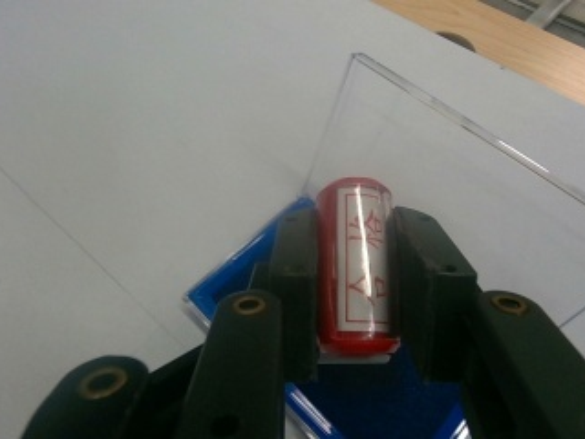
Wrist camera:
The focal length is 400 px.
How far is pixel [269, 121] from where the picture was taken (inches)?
10.7
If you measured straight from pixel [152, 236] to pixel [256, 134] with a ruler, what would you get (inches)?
3.7
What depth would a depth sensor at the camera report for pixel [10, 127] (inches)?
10.9
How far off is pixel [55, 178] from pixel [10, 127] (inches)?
2.4
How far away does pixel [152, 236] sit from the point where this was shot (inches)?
9.2
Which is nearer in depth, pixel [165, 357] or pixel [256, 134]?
pixel [165, 357]
